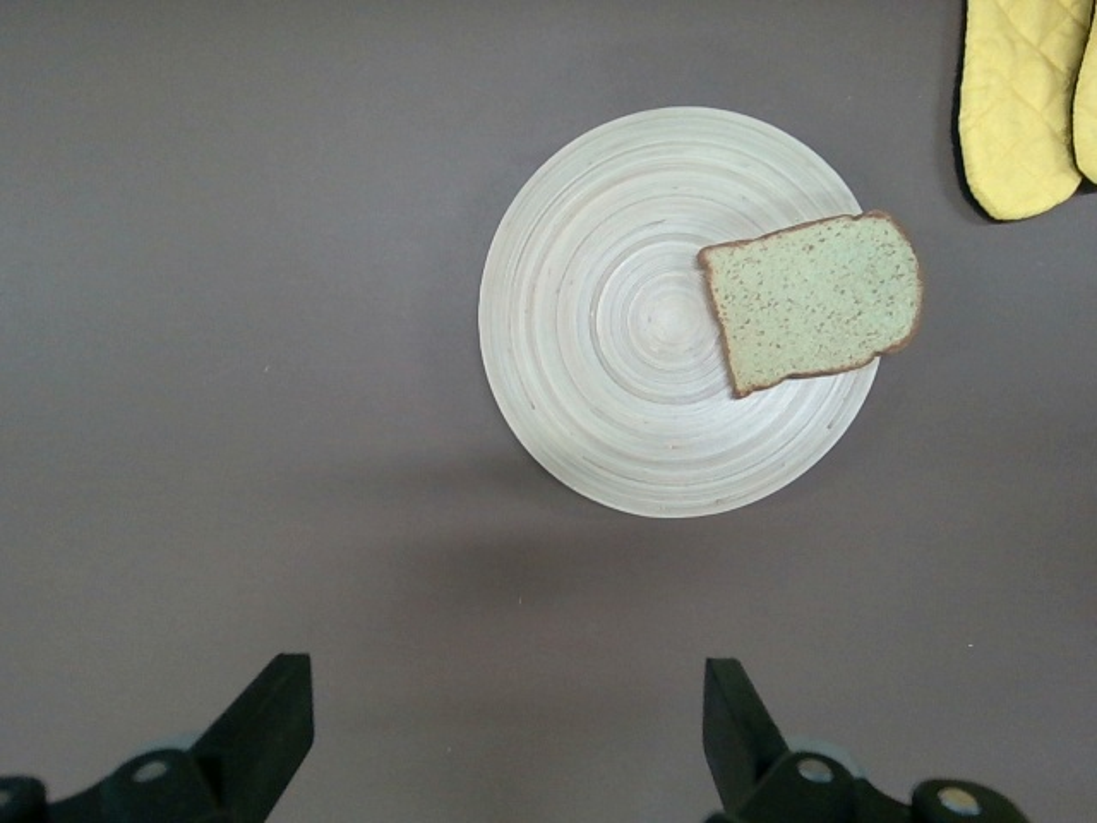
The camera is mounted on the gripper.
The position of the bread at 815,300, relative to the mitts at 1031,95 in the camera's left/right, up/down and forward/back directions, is 163 millimeters left, 153 millimeters down and 7 millimeters back.
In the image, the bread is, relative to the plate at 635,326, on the right.
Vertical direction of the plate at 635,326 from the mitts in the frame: down
